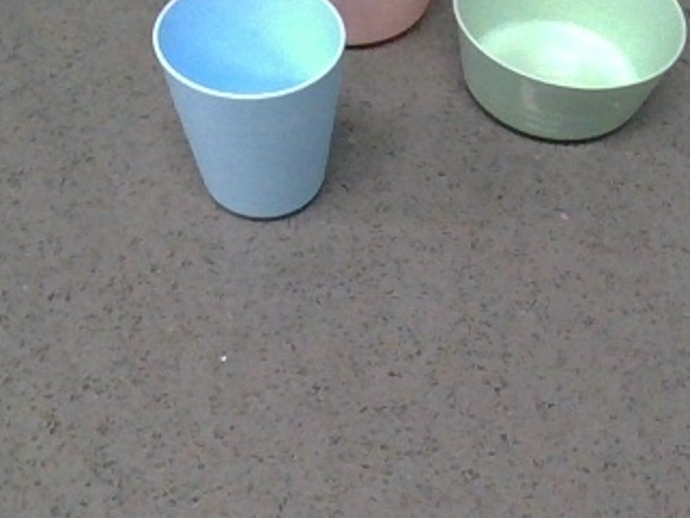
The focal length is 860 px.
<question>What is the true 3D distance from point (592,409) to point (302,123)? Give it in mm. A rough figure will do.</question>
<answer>Roughly 167 mm.</answer>
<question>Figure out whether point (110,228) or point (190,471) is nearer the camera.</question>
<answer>Point (190,471) is nearer.</answer>
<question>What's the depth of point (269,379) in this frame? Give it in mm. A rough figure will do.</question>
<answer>350 mm from the camera.</answer>
